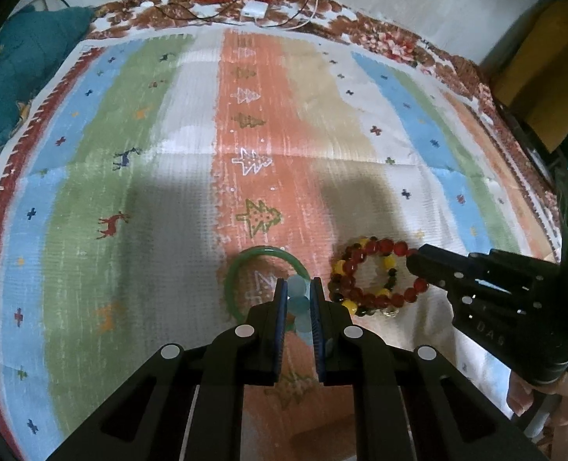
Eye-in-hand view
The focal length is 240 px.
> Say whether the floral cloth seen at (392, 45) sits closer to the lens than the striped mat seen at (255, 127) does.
nope
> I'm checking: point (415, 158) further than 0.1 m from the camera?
yep
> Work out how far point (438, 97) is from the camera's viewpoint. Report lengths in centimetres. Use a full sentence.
Relative to the camera, point (438, 97) sits at a depth of 52.6 cm.
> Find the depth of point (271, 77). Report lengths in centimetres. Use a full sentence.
Point (271, 77) appears at a camera distance of 33.7 cm.
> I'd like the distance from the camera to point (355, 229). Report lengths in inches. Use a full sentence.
Point (355, 229) lies at roughly 9.5 in from the camera.
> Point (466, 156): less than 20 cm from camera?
nope
